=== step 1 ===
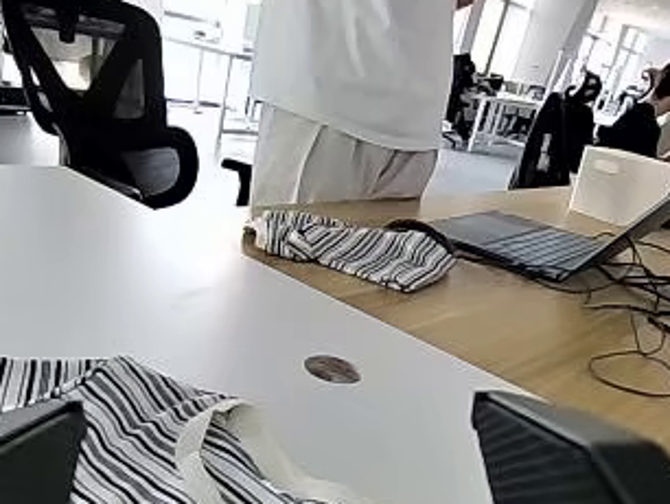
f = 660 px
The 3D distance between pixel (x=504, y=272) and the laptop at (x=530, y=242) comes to 14.2 cm.
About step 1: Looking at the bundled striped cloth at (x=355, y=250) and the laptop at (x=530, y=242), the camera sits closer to the bundled striped cloth.
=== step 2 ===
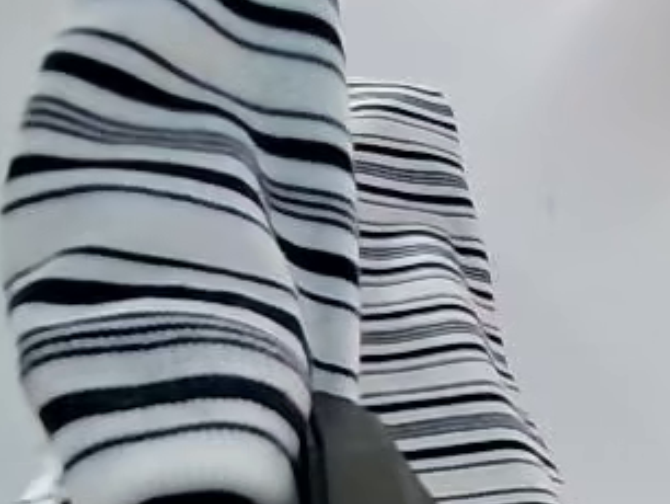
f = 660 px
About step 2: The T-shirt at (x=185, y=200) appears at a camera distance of 9.0 cm.
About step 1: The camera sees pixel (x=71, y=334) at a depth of 45.9 cm.
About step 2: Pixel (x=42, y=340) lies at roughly 7.7 cm from the camera.
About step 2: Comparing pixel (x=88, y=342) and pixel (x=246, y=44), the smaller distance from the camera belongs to pixel (x=88, y=342).
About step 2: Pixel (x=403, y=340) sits 20.6 cm from the camera.
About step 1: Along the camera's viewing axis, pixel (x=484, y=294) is 72.4 cm out.
